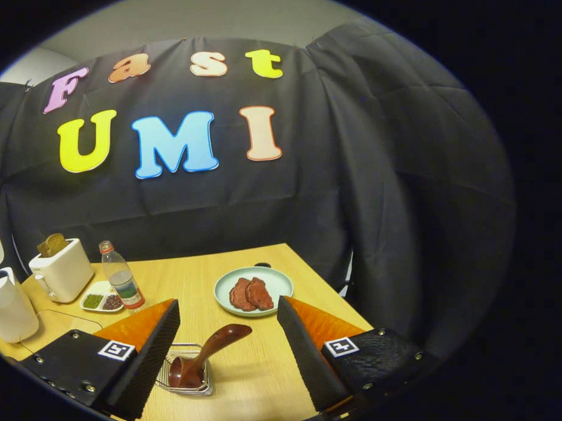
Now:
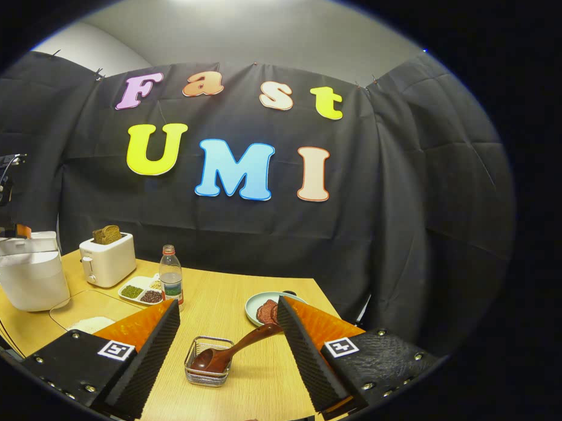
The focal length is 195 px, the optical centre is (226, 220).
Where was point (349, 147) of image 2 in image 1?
[295, 102]
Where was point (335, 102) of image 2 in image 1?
[273, 62]
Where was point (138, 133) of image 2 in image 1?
[67, 130]
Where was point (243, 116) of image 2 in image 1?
[175, 89]
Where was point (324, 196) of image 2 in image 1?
[277, 153]
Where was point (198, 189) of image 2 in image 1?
[139, 173]
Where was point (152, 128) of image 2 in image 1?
[81, 122]
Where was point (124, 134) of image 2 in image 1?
[54, 136]
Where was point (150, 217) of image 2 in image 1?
[97, 214]
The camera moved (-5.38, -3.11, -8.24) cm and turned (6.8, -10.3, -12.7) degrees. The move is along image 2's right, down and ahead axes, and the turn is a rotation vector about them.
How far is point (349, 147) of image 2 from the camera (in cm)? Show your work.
Match in image 1: (295, 102)
Lens distortion: too large to triangulate
Depth ≈ 79.4 cm
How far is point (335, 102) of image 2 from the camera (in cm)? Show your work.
Match in image 1: (273, 62)
Lens distortion: too large to triangulate
Depth ≈ 78.7 cm
